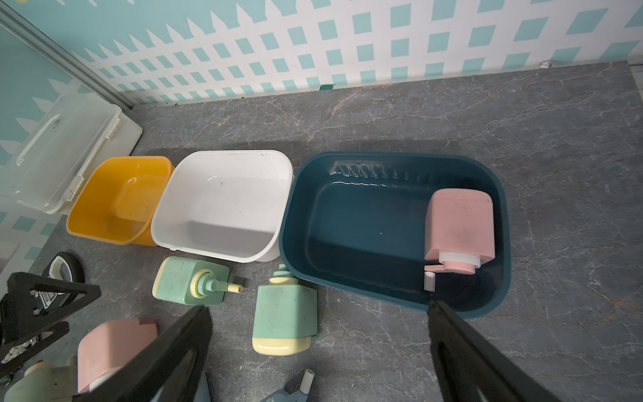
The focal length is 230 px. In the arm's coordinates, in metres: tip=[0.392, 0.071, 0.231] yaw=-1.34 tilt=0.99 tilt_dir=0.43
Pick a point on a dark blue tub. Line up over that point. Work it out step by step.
Dark blue tub: at (351, 238)
Where the gripper would land: (369, 324)
Offset right in the picture ≈ -0.014 m
Offset up in the picture ≈ 0.105 m
Picture right, in the arm's axes = (cos(yaw), sin(yaw)) = (cos(-1.34), sin(-1.34)) = (0.229, -0.973)
Picture up, in the arm's axes = (-sin(yaw), cos(yaw)) = (0.973, 0.229)
Move = offset right × picture right + offset up × picture up = -0.014 × (0.229, -0.973) + 0.105 × (0.973, 0.229) = (0.099, 0.038) m
New position = tip + move = (0.392, 0.071) + (0.099, 0.038) = (0.491, 0.109) m
Length of the move = √(0.099² + 0.038²) = 0.106 m
Lined up to begin with (within 0.02 m)? 0.106 ≥ 0.02, so no
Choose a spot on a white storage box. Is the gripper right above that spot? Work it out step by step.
White storage box: at (224, 198)
Where the gripper would land: (369, 324)
Offset right in the picture ≈ -0.256 m
Offset up in the picture ≈ 0.200 m
Picture right, in the arm's axes = (cos(yaw), sin(yaw)) = (cos(-1.34), sin(-1.34)) = (0.229, -0.973)
Picture up, in the arm's axes = (-sin(yaw), cos(yaw)) = (0.973, 0.229)
Move = offset right × picture right + offset up × picture up = -0.256 × (0.229, -0.973) + 0.200 × (0.973, 0.229) = (0.136, 0.295) m
New position = tip + move = (0.392, 0.071) + (0.136, 0.295) = (0.528, 0.366) m
Length of the move = √(0.136² + 0.295²) = 0.325 m
Lined up (within 0.02 m)? 0.325 ≥ 0.02, so no
